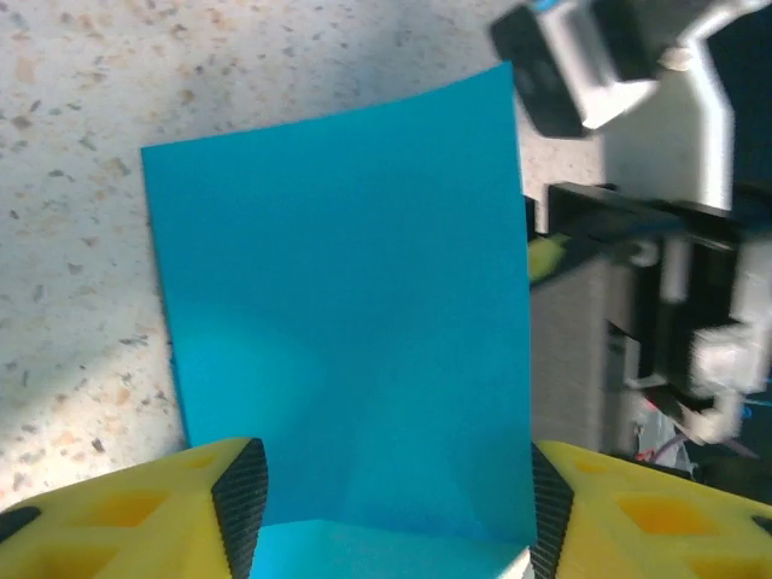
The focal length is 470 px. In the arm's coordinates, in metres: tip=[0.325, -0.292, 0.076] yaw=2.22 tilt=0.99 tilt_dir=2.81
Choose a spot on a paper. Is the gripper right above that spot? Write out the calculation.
Paper: at (341, 252)
Going straight down, the gripper lands at: (269, 425)
Gap right in the image ≈ 0.006 m
Gap up in the image ≈ 0.043 m
Image right, in the arm's axes = (cos(yaw), sin(yaw)) = (cos(2.22), sin(2.22)) = (-0.605, 0.797)
Image up, in the arm's axes = (-sin(yaw), cos(yaw)) = (-0.797, -0.605)
Move = gap right × image right + gap up × image up = 0.006 × (-0.605, 0.797) + 0.043 × (-0.797, -0.605) = (-0.038, -0.021) m
New position = tip + move = (0.325, -0.292) + (-0.038, -0.021) = (0.287, -0.313) m
Distance to move = √((-0.038)² + (-0.021)²) = 0.043 m
Lined up (within 0.02 m)? 0.043 ≥ 0.02, so no
